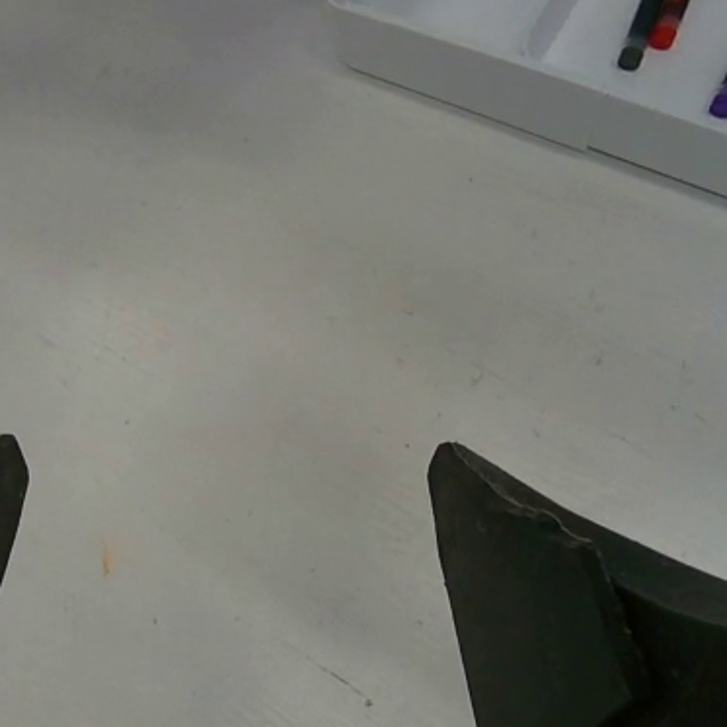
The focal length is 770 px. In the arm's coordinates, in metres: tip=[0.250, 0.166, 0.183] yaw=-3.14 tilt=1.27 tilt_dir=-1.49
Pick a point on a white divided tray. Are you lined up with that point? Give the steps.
White divided tray: pixel (488, 2)
Going straight down, the gripper lands at: (346, 565)
Offset right in the image ~ 0.079 m
Offset up in the image ~ 0.257 m
Image right, in the arm's axes = (cos(yaw), sin(yaw)) = (cos(-3.14), sin(-3.14)) = (-1.000, -0.002)
Image up, in the arm's axes = (-sin(yaw), cos(yaw)) = (0.002, -1.000)
Move = offset right * image right + offset up * image up = 0.079 * (-1.000, -0.002) + 0.257 * (0.002, -1.000) = (-0.078, -0.257) m
Target = tip + move = (0.250, 0.166) + (-0.078, -0.257) = (0.172, -0.091) m
Length of the move = sqrt((-0.078)**2 + (-0.257)**2) = 0.269 m
Lined up (within 0.02 m)? 0.269 >= 0.02, so no
